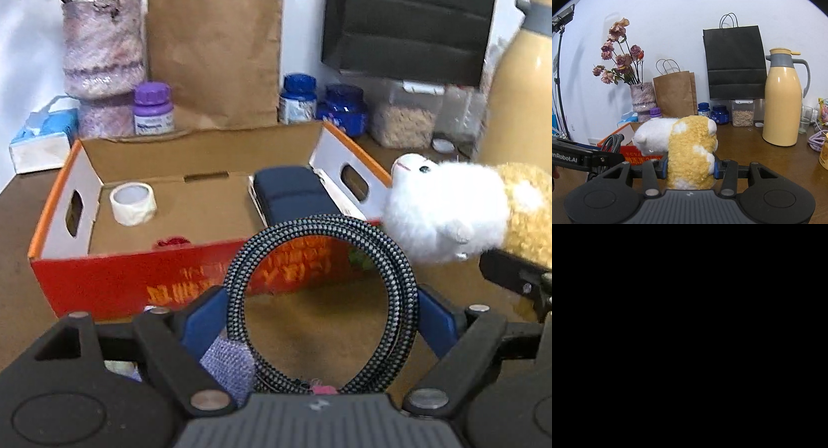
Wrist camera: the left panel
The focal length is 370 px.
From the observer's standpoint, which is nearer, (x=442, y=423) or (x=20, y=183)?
(x=442, y=423)

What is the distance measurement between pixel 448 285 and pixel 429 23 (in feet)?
1.313

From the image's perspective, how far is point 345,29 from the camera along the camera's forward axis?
47.8 cm

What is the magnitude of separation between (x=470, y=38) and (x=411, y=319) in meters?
0.553

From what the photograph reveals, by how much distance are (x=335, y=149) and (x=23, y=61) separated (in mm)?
596

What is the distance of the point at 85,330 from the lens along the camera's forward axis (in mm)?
86

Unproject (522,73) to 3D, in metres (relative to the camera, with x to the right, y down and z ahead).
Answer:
(0.325, -0.199, 0.387)

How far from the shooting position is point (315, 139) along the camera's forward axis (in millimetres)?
500

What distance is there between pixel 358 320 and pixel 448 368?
24.1 cm

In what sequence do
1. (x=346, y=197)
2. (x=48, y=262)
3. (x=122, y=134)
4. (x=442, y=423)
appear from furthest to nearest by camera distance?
1. (x=122, y=134)
2. (x=346, y=197)
3. (x=48, y=262)
4. (x=442, y=423)

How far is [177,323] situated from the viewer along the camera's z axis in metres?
0.111

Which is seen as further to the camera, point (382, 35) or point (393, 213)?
point (382, 35)

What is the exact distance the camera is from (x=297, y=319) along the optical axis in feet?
0.986

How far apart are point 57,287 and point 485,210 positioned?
29.4 cm

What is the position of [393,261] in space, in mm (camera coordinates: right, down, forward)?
(45, 15, 139)

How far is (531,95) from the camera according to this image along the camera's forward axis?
388 mm

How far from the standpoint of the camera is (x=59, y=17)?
19.71 inches

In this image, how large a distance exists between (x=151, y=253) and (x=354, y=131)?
1.471 ft

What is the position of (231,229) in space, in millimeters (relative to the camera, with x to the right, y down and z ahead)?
(-47, 6, 398)

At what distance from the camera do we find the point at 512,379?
57 mm

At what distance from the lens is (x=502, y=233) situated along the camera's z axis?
0.560 feet

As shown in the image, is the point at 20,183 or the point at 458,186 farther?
the point at 20,183

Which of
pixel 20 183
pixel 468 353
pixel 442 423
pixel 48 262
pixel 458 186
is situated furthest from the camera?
pixel 20 183
